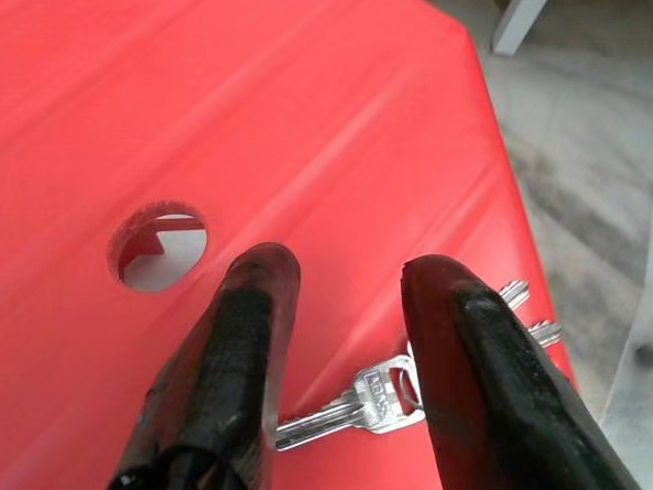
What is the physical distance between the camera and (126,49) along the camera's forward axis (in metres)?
0.164

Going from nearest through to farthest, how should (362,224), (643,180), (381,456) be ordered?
1. (381,456)
2. (362,224)
3. (643,180)

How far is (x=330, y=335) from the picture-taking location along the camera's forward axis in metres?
0.129

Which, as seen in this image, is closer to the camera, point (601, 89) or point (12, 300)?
point (12, 300)

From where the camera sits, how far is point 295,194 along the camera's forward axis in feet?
0.490

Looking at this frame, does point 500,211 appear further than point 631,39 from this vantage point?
No

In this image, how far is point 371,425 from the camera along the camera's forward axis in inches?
4.64

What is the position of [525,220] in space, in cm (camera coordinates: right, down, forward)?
(7.1, -0.9, 16.1)

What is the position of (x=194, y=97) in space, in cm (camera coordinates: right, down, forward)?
(-4.8, -5.3, 16.0)

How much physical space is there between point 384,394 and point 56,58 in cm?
16.1

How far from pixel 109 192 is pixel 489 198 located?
0.127 metres

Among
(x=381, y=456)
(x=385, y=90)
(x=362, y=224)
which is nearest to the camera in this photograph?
(x=381, y=456)

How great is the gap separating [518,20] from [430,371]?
831 millimetres

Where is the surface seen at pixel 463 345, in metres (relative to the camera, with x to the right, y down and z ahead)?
(0.020, 0.015, 0.066)

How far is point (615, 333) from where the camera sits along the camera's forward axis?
24.30 inches

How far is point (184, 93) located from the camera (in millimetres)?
160

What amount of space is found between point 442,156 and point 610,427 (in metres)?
0.579

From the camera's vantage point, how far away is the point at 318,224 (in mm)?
146

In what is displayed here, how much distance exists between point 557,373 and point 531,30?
3.078 feet

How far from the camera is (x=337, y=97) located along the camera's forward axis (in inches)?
6.61

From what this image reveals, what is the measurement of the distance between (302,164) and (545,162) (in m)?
0.676

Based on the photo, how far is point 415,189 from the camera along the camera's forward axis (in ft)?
0.510

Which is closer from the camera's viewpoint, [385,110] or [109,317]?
[109,317]
